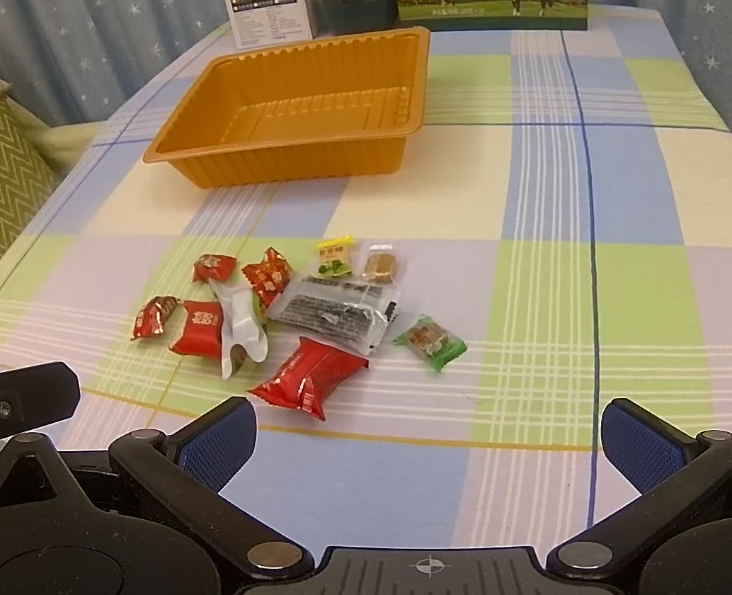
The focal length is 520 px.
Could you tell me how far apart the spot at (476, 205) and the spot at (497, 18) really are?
405 millimeters.
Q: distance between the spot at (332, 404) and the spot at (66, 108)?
1429 millimeters.
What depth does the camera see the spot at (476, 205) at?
440 millimeters.
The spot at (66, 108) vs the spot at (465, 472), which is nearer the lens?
The spot at (465, 472).
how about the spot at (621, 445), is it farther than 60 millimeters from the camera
Yes.
